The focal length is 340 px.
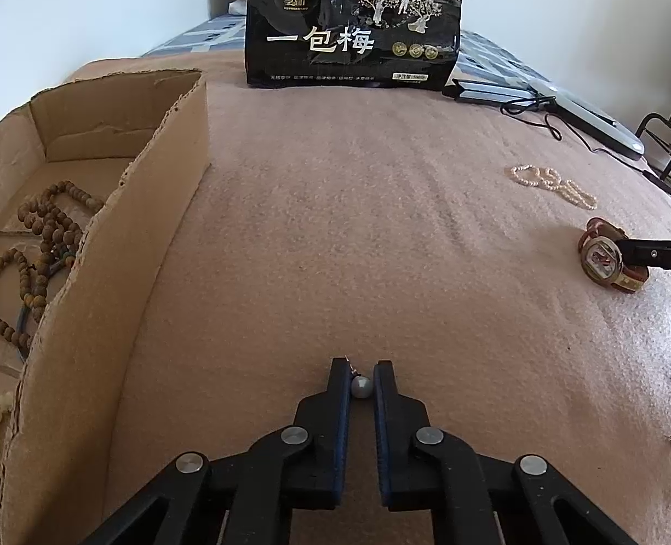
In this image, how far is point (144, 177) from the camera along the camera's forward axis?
105 mm

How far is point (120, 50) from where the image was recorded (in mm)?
423

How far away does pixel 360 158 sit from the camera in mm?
222

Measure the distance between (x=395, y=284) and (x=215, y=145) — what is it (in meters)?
0.161

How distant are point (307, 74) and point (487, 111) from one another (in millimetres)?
209

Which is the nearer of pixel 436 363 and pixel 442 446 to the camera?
pixel 442 446

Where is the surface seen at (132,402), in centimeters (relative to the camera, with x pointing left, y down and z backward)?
(7.8, 4.8, -10.5)

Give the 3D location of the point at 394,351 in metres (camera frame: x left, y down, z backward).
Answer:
(-0.023, 0.032, -0.131)

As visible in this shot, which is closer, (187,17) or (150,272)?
(150,272)

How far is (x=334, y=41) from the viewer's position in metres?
0.285

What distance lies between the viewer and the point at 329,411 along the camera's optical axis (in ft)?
0.281

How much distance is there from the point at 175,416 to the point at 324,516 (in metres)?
0.063

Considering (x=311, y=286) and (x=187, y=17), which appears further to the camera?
(x=187, y=17)

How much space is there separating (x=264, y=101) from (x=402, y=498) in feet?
1.010

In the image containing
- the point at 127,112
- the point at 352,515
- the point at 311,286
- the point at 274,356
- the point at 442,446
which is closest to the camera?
the point at 442,446

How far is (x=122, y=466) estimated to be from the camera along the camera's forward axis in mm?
89

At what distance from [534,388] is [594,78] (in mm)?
2045

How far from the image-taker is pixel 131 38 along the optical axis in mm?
443

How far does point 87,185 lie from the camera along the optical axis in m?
0.171

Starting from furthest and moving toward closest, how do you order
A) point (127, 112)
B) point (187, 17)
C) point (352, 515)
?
1. point (187, 17)
2. point (127, 112)
3. point (352, 515)

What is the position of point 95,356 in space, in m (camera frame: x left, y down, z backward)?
(0.075, 0.025, -0.083)

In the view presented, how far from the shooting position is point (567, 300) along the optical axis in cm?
15.7

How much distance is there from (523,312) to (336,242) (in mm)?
101
